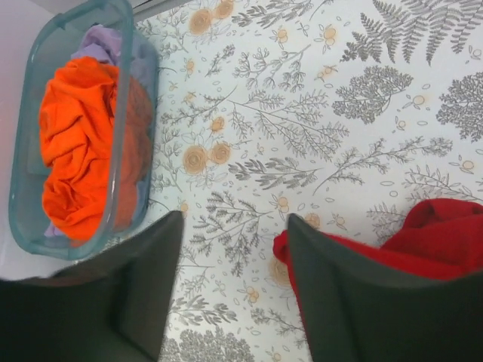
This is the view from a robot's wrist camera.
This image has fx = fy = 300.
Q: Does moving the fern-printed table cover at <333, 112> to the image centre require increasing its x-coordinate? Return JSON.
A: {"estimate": "no"}
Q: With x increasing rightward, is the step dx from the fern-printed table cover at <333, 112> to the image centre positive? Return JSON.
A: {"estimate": "no"}
